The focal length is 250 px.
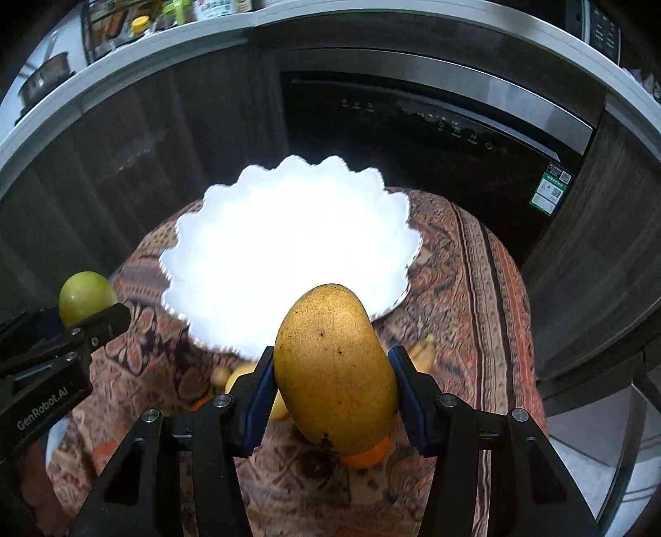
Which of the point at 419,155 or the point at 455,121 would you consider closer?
the point at 455,121

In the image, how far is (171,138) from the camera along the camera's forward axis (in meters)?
0.356

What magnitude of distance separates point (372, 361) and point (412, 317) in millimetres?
181

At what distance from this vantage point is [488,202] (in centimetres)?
36.7

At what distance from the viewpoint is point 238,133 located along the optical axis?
0.477 meters

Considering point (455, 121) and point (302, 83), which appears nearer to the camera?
point (455, 121)

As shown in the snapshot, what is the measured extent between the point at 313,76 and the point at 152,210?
0.421m

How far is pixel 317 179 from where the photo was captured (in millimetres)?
334

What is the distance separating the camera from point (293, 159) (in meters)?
0.331

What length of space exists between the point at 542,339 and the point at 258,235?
0.675m

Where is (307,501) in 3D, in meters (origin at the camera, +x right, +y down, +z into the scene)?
(-0.023, 0.186, 0.159)

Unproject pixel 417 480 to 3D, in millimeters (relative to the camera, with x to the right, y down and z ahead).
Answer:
(74, 174, 168)

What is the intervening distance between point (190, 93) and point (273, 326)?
0.465 metres

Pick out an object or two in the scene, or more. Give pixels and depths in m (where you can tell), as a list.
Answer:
- green label [552,191]
- black built-in appliance [413,136]: 0.374 m
- pale countertop [123,78]
- paisley cloth [467,289]: 0.278 m

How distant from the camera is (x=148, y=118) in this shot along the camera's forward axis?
291 mm

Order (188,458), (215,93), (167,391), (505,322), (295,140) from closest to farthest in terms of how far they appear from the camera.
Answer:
(188,458), (167,391), (505,322), (215,93), (295,140)

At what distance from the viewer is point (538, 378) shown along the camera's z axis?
0.570 meters

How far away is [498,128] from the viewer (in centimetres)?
26.6
